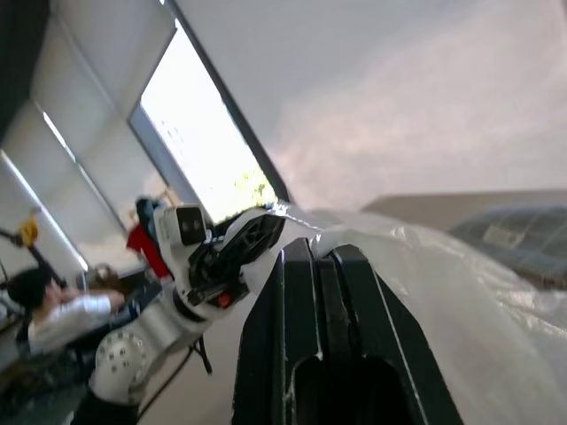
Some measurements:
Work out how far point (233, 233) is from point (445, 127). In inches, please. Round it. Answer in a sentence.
A string stretched from point (233, 233) to point (445, 127) would measure 28 inches.

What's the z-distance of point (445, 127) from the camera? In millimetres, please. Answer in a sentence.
Looking through the camera, point (445, 127) is about 820 millimetres away.

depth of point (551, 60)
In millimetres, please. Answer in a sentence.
The camera sees point (551, 60) at a depth of 599 millimetres.

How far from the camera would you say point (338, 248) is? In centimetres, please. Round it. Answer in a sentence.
The range from the camera to point (338, 248) is 9 centimetres.

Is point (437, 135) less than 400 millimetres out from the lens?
no

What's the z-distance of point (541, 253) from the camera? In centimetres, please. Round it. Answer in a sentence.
Point (541, 253) appears at a camera distance of 35 centimetres.

